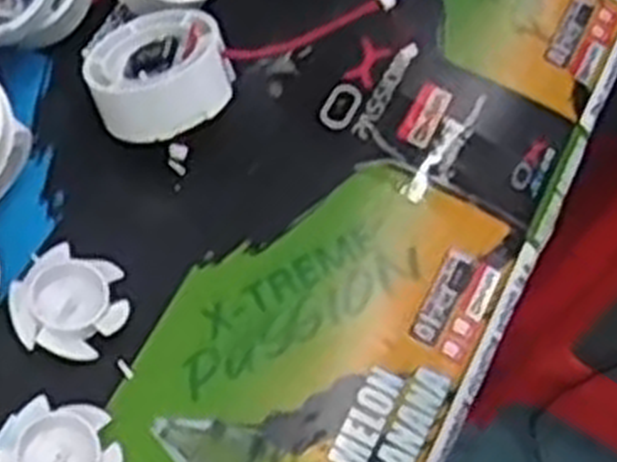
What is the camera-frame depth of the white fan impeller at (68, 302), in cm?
39.4
